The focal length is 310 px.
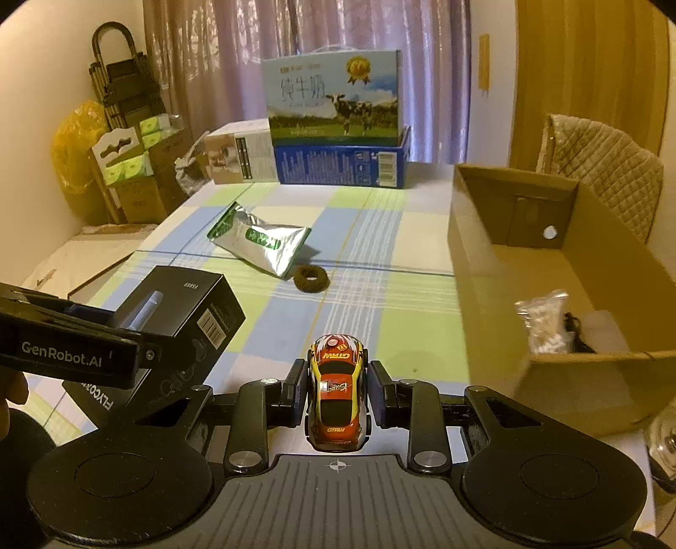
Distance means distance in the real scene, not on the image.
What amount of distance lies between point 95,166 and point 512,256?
1665 mm

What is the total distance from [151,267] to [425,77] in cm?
141.8

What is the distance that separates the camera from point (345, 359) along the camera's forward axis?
13.9 cm

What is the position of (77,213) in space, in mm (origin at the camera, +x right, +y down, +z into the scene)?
(-1449, -437, 1272)

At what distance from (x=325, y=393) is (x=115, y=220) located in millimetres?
1634

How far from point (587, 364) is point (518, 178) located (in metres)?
0.33

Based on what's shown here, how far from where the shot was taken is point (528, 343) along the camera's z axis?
153mm

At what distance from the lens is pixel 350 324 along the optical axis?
0.36m

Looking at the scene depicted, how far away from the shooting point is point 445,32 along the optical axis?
99.7 centimetres

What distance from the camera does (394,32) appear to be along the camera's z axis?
109.4 cm

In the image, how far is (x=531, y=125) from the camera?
1.939 feet

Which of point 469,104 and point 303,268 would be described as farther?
point 469,104

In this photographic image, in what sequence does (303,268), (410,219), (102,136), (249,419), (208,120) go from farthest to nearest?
(208,120)
(102,136)
(410,219)
(303,268)
(249,419)

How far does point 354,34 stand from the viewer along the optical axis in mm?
1150

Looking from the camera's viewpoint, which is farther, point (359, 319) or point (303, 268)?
point (303, 268)

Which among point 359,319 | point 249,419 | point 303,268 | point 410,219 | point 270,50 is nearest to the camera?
point 249,419

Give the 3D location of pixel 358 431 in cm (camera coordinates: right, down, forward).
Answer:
(0.8, 5.6, 11.8)

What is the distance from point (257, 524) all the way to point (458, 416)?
0.208 feet

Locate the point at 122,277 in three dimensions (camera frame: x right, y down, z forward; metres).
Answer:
(-0.383, -0.027, 0.468)

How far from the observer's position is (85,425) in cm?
25.0

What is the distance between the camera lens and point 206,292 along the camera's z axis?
7.20 inches

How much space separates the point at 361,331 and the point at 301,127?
0.46 metres

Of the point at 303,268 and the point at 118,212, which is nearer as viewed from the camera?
the point at 303,268
